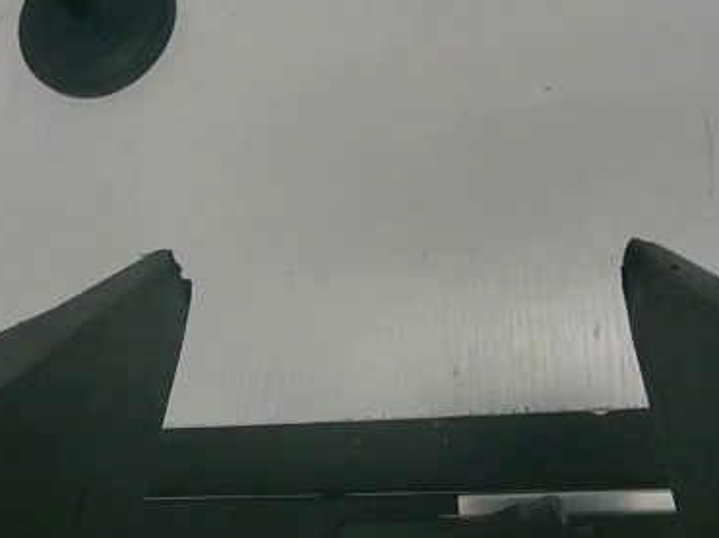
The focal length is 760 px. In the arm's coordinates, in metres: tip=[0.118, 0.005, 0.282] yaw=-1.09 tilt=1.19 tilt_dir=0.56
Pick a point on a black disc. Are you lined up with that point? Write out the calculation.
Black disc: at (86, 57)
Where the gripper would land if it went straight down: (499, 344)
Offset right in the picture ≈ -0.265 m
Offset up in the picture ≈ 0.187 m
Picture right, in the arm's axes = (cos(yaw), sin(yaw)) = (cos(-1.09), sin(-1.09)) = (0.462, -0.887)
Picture up, in the arm's axes = (-sin(yaw), cos(yaw)) = (0.887, 0.462)
Move = offset right × picture right + offset up × picture up = -0.265 × (0.462, -0.887) + 0.187 × (0.887, 0.462) = (0.043, 0.321) m
Goal = tip + move = (0.118, 0.005) + (0.043, 0.321) = (0.161, 0.326) m
Length of the move = √(0.043² + 0.321²) = 0.324 m
Lined up (within 0.02 m)? 0.324 ≥ 0.02, so no
